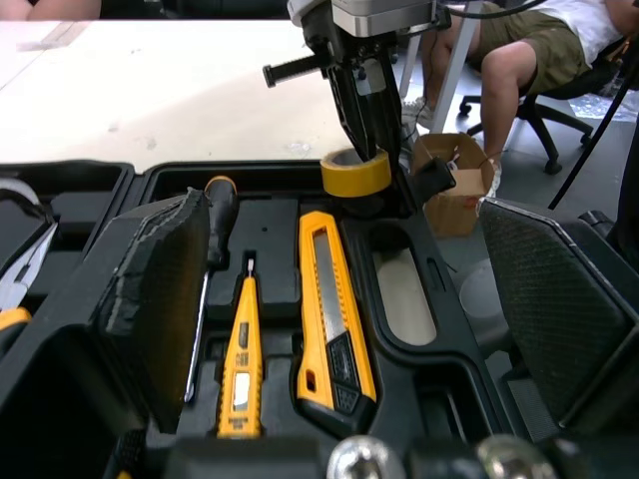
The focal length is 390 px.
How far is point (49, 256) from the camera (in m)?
0.232
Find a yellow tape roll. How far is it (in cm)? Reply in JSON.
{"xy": [349, 177], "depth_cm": 24.5}
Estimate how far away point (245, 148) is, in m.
0.380
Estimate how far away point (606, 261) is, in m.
0.064
